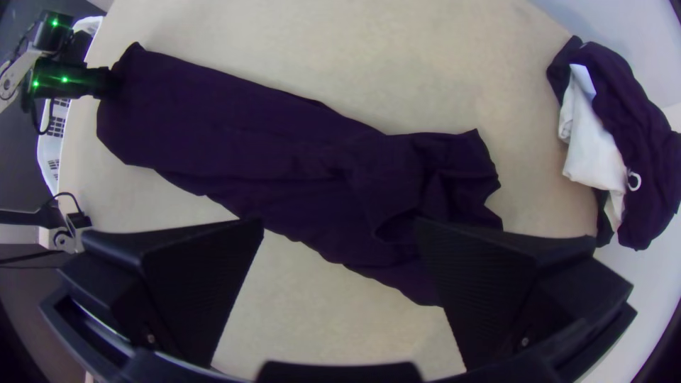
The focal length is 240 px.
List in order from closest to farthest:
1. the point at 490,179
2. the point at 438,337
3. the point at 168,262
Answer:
the point at 168,262, the point at 490,179, the point at 438,337

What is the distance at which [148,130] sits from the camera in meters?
0.27

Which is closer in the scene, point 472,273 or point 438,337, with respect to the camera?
point 472,273

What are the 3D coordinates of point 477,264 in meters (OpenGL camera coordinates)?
(0.041, -0.031, -0.061)

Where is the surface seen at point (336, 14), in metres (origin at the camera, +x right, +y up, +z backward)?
(-0.006, 0.182, -0.260)

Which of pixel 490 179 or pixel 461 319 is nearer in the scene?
pixel 461 319

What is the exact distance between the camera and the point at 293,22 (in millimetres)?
263

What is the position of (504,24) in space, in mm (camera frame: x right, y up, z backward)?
(230, 194, -244)

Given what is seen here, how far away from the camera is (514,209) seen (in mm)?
238

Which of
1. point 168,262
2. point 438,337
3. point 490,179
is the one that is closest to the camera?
point 168,262

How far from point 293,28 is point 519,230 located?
37.7 centimetres

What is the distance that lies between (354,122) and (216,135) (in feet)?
0.52

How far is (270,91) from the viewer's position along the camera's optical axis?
0.833 ft

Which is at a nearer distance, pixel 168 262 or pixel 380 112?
pixel 168 262

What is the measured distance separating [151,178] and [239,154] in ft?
0.55

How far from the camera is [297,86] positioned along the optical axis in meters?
0.26

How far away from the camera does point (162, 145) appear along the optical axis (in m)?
0.26

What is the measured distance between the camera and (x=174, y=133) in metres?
0.25

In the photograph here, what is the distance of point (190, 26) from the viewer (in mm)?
276

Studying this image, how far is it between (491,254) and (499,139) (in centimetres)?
24.2

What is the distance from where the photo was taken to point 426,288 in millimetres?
201

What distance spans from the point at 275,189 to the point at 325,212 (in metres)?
0.06

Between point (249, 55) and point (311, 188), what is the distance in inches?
7.12
